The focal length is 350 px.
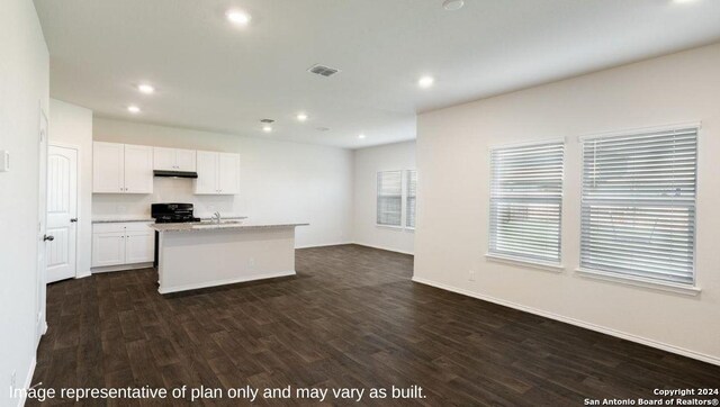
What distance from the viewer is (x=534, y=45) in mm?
3123

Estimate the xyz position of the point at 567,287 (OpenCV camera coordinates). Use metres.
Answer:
(2.31, 0.93, 3.93)

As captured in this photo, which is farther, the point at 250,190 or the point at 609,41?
the point at 250,190

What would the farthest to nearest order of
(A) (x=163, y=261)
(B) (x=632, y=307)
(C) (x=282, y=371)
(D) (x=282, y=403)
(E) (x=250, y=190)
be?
1. (E) (x=250, y=190)
2. (A) (x=163, y=261)
3. (B) (x=632, y=307)
4. (C) (x=282, y=371)
5. (D) (x=282, y=403)

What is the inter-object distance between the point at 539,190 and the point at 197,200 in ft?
20.8

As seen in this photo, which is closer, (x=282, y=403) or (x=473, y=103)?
(x=282, y=403)

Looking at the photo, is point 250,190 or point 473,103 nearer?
point 473,103

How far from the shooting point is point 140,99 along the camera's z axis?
5031 millimetres

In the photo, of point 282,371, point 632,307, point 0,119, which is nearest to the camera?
point 0,119

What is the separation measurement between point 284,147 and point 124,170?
347 centimetres

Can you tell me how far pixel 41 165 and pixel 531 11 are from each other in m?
4.39

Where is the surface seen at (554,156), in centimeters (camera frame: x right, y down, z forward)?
(223, -54, 406)

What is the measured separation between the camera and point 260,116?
6.02m

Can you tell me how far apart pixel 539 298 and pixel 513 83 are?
2.55 meters

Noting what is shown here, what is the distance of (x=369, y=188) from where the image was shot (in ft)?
31.3

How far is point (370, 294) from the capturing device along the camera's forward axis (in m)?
4.95

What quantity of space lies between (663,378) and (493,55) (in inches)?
120

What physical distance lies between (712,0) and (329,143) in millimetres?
7273

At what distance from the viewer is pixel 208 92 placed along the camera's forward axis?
468cm

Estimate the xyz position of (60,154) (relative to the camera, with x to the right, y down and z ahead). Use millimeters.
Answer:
(-4443, -725, 5230)

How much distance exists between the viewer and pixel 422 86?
4.27 metres

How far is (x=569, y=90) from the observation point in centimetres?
391

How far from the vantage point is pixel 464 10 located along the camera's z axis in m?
2.57
